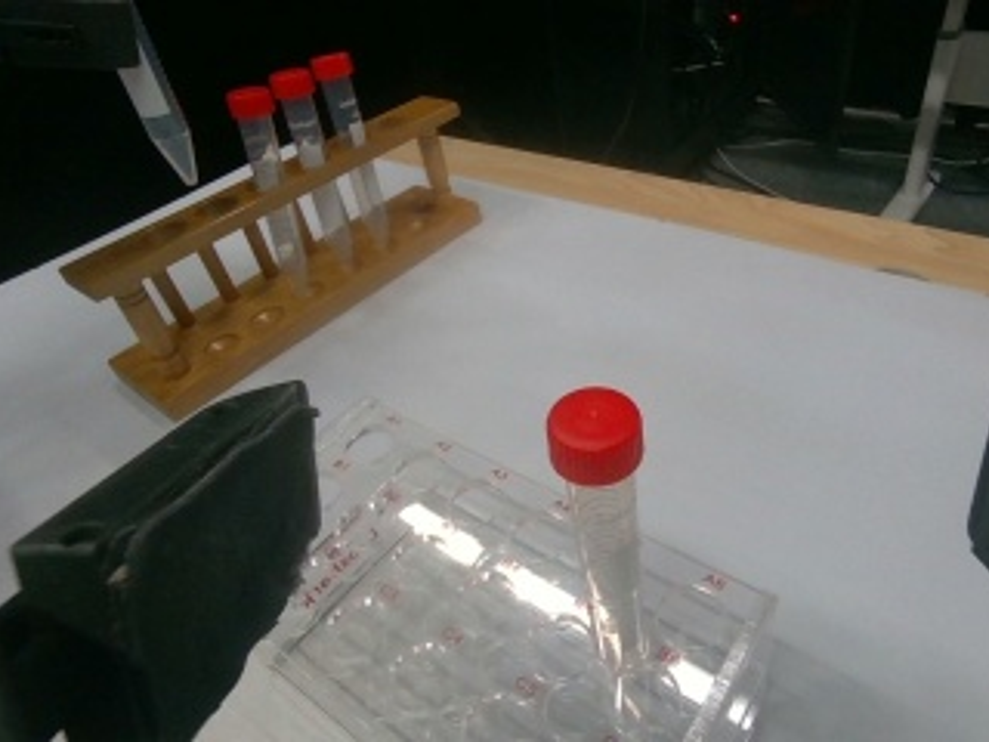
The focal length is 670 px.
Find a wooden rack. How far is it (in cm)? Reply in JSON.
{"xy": [199, 347], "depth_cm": 37.6}
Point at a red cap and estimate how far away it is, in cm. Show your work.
Position in the image: (594, 422)
Endpoints: (594, 388), (594, 483)
Size in the image = 483 - 388 = 95 px
True size ≈ 2.1 cm
Distance from the camera = focal length × true size / size in the image = 670 × 2.1 / 95 = 14.8 cm
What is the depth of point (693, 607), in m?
0.169
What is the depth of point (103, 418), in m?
0.362
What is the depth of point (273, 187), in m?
0.362
